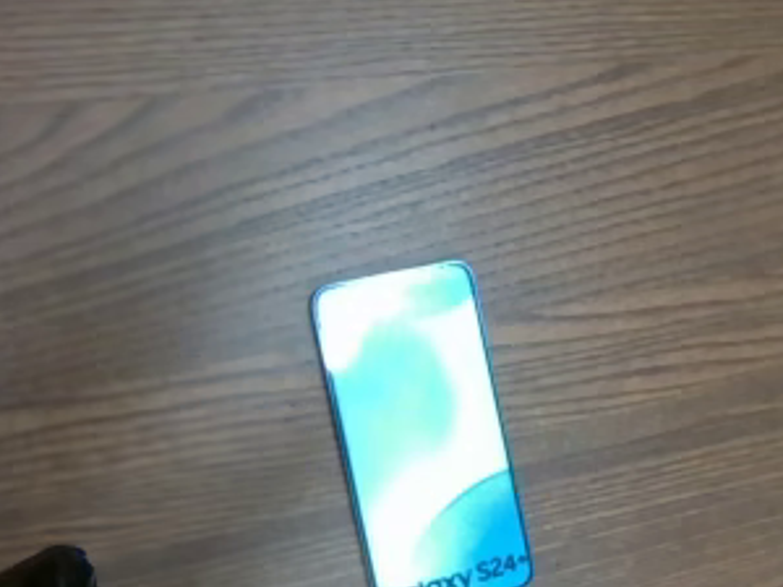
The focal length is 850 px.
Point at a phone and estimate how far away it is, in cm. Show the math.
Position in the image: (400, 319)
Edge pixels: (345, 459), (498, 426)
Size in pixels = sqrt((498 - 345)**2 + (459 - 426)**2) = 157 px
Real size ~ 7.2 cm
Depth = focal length * real size / size in pixels = 850 * 7.2 / 157 = 39.0 cm
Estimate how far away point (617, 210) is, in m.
0.438
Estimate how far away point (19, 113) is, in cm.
35.1
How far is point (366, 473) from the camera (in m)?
0.381
